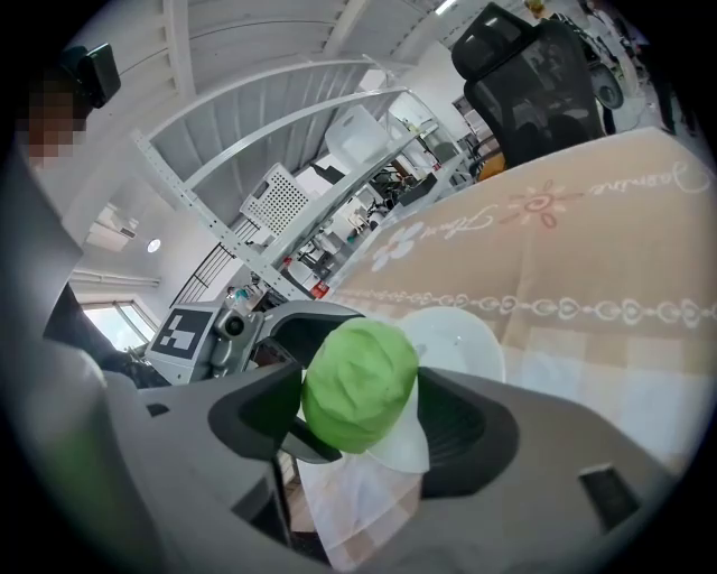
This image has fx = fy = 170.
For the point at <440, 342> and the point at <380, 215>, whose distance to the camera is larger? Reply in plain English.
Of the point at <440, 342> and the point at <380, 215>, the camera is farther from the point at <380, 215>.
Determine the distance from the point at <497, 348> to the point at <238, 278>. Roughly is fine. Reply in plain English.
A string stretched from the point at <497, 348> to the point at <238, 278> would measure 718 cm.
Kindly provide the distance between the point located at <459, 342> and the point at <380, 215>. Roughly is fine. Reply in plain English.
As the crow flies, the point located at <459, 342> to the point at <380, 215> is 190 cm.
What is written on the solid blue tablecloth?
The tablecloth is not solid blue; it is beige and white, with cursive words such as "Jasmine" on it.
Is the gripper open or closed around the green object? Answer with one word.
Closed
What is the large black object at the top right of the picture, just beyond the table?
It is an office chair with a mesh back and a headrest.
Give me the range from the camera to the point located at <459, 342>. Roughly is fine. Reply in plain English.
In camera coordinates, the point located at <459, 342> has a depth of 13 cm.
